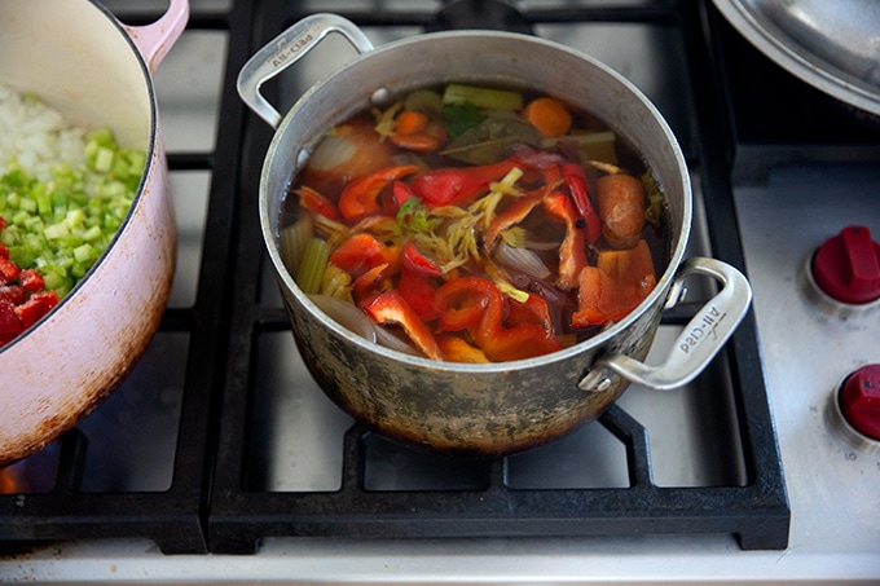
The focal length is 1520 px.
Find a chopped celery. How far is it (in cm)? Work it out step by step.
Pixel: (483, 97)
Edges: (443, 92), (522, 101)
Size in pixels = √((522 − 443)² + (101 − 92)²) = 80 px
Real size ≈ 5.1 cm
Distance from the camera = focal length × real size ÷ size in pixels = 1520 × 5.1 ÷ 80 = 96.9 cm
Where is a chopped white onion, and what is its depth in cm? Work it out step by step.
Pixel: (347, 316)
Edges: (309, 295), (375, 334)
Size in pixels = √((375 − 309)² + (334 − 295)²) = 77 px
Real size ≈ 4.4 cm
Distance from the camera = focal length × real size ÷ size in pixels = 1520 × 4.4 ÷ 77 = 86.9 cm
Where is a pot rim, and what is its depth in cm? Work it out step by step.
Pixel: (511, 364)
Edges: (259, 205), (690, 228)
Size in pixels = √((690 − 259)² + (228 − 205)²) = 432 px
Real size ≈ 23.1 cm
Distance from the camera = focal length × real size ÷ size in pixels = 1520 × 23.1 ÷ 432 = 81.3 cm
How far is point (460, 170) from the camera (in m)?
0.95
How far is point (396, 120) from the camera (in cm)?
97.5
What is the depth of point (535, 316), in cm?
88.0
